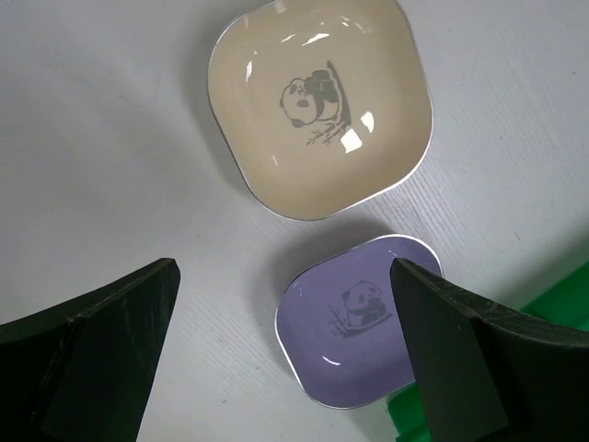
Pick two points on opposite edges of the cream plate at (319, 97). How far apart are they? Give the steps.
True span ≈ 14.9 cm
Edge pixels: (227, 141), (418, 56)
Apparent span = √((418 - 227)² + (141 - 56)²) = 209 px
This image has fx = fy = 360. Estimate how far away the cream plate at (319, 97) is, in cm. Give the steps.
Depth = focal length × true span / apparent span = 360 × 14.9 / 209 = 25.7 cm
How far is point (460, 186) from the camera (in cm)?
31.2
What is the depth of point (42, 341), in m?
0.071
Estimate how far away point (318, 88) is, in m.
0.270
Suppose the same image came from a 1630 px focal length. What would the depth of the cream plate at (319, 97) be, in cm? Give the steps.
Depth = focal length × true span / apparent span = 1630 × 14.9 / 209 = 116.2 cm
